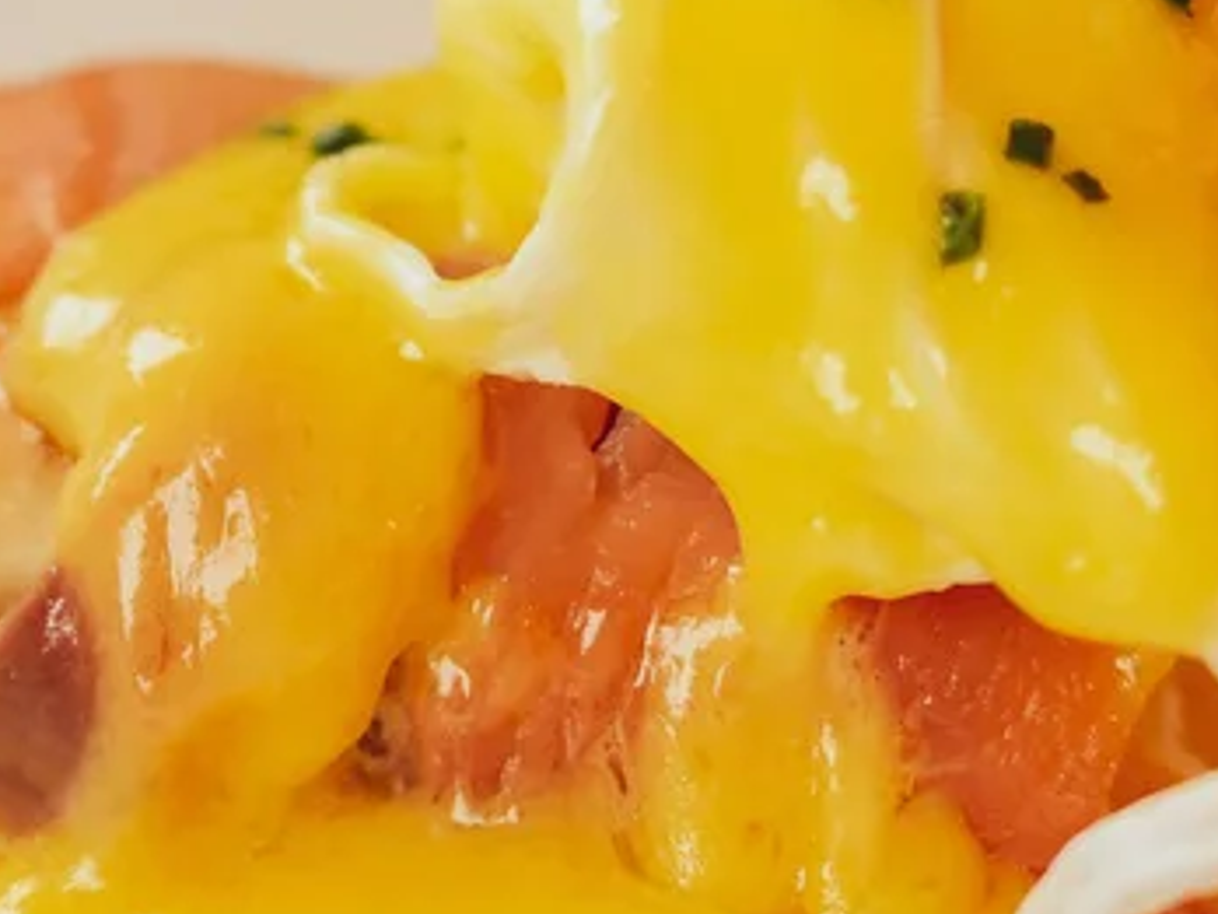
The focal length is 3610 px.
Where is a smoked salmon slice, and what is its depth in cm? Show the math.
Position in the image: (666, 555)
Edges: (456, 569), (1128, 744)
Size in pixels = √((1128 - 456)² + (744 - 569)²) = 694 px
True size ≈ 4.3 cm
Depth = focal length · true size / size in pixels = 3610 · 4.3 / 694 = 22.4 cm
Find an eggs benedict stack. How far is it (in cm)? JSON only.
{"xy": [624, 471], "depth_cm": 22.5}
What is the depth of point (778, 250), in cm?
20.4
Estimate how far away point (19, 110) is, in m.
0.261
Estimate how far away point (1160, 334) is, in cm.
20.0
